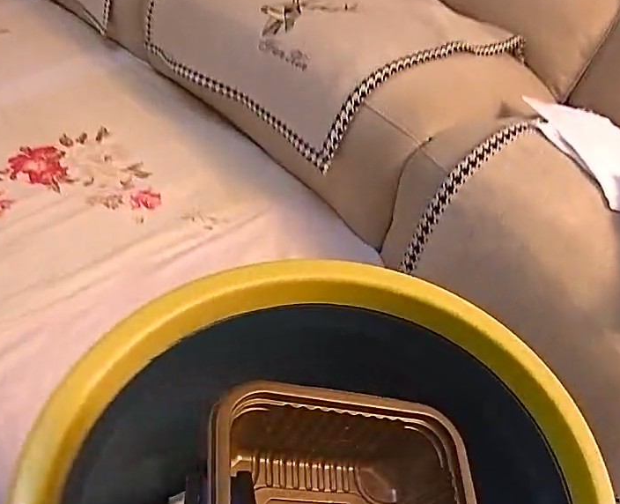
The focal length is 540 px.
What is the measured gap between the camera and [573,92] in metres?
1.06

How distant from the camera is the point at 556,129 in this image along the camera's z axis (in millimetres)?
787

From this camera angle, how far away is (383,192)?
2.694 feet

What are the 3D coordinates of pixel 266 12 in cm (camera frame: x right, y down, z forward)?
(-6.0, -43.2, 90.7)

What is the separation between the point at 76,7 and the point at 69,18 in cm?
9.3

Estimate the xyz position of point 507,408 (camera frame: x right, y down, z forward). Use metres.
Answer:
(0.091, 0.065, 0.226)

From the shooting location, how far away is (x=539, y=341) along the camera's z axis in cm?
65.6

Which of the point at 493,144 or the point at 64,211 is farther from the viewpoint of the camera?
the point at 64,211

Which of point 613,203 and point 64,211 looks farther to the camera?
point 64,211

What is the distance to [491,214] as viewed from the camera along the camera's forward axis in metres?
0.69

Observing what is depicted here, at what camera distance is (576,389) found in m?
0.62

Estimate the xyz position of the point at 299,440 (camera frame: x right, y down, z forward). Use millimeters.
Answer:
(-2, 47, 131)

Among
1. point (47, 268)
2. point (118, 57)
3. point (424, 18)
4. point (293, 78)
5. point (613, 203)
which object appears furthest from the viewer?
point (118, 57)

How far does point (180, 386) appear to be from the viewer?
0.21 m

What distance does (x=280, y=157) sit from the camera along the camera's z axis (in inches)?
38.55

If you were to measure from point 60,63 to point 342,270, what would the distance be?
1.26 meters

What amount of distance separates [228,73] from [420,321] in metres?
0.84

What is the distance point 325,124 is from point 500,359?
2.152ft

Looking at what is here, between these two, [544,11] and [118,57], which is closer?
[544,11]

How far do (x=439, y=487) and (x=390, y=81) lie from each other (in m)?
0.75

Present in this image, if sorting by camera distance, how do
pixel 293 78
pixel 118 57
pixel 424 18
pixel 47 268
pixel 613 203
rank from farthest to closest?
pixel 118 57, pixel 424 18, pixel 293 78, pixel 47 268, pixel 613 203

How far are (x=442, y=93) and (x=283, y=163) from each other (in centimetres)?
32.2

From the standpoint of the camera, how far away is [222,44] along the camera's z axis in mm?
953
